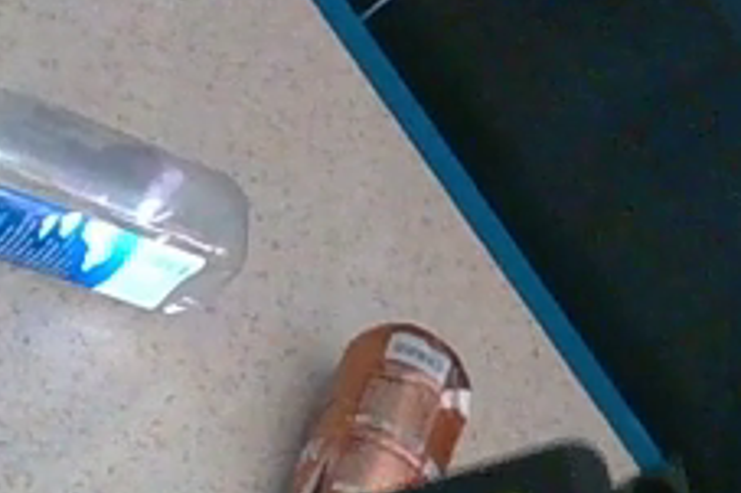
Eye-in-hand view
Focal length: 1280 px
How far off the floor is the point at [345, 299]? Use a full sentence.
Measured up from the floor, the point at [345, 299] is at 0.000 m.
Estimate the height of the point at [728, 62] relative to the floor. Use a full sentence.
Relative to the floor, the height of the point at [728, 62] is 0.158 m.
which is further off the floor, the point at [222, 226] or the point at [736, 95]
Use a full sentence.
The one that's higher is the point at [736, 95].
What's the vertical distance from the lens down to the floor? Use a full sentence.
The lens's height over the floor is 0.399 m.
